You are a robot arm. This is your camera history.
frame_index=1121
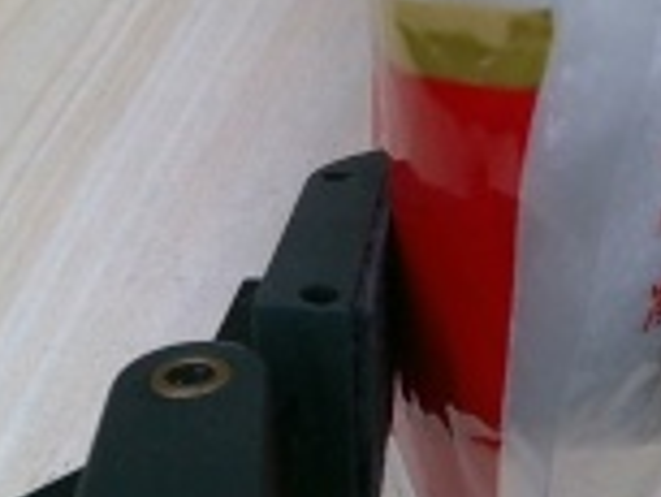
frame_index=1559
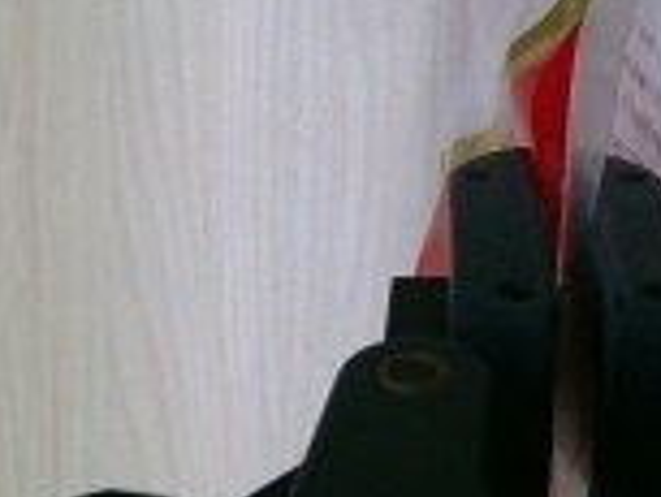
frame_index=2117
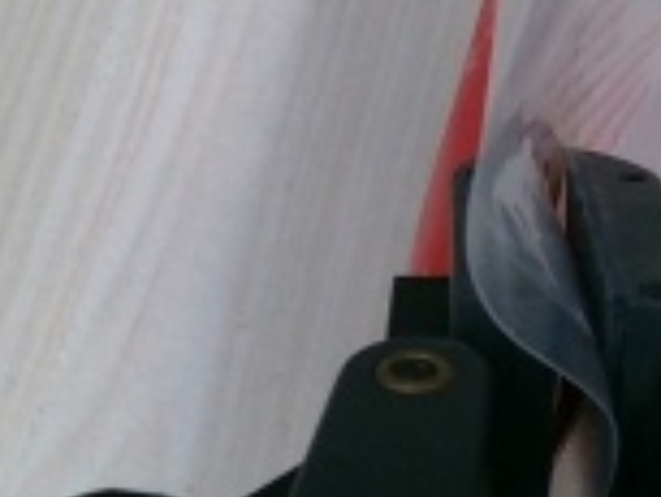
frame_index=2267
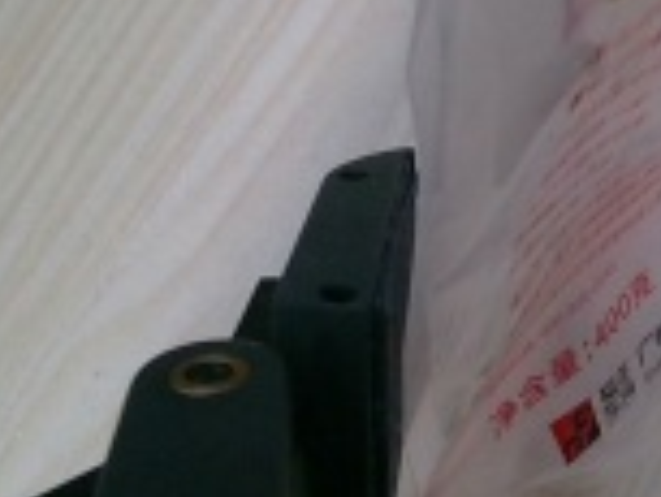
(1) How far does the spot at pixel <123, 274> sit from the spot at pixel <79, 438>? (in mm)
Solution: roughly 38mm
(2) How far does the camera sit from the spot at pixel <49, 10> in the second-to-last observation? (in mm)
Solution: 280mm.
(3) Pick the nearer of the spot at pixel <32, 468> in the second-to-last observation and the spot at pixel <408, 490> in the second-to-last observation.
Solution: The nearer one is the spot at pixel <408, 490> in the second-to-last observation.
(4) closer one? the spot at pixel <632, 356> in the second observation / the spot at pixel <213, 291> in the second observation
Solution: That would be the spot at pixel <632, 356> in the second observation.
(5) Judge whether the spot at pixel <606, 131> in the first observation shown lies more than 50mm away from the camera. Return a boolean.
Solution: true
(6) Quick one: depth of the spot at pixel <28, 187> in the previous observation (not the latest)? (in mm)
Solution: It's about 270mm away.
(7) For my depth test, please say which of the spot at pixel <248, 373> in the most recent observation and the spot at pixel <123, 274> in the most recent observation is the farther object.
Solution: The spot at pixel <123, 274> in the most recent observation is deeper.
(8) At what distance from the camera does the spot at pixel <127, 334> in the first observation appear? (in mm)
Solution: Somewhere near 201mm.
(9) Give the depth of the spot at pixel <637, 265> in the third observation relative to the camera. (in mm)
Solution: Estimated at 85mm.
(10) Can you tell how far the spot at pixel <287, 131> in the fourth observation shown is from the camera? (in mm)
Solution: The spot at pixel <287, 131> in the fourth observation shown sits about 232mm away.
